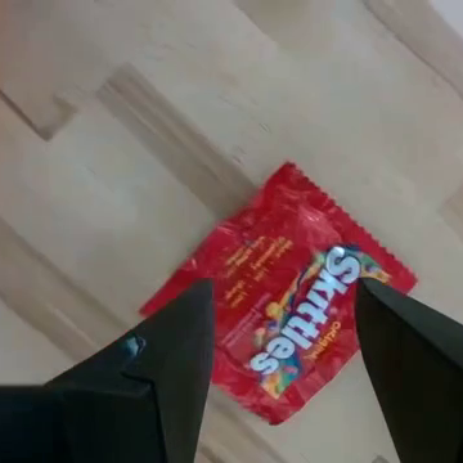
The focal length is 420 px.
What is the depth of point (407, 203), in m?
0.169
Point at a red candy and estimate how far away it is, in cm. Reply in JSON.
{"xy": [286, 256], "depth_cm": 16.0}
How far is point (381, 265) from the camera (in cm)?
16.6
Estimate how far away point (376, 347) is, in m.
0.093
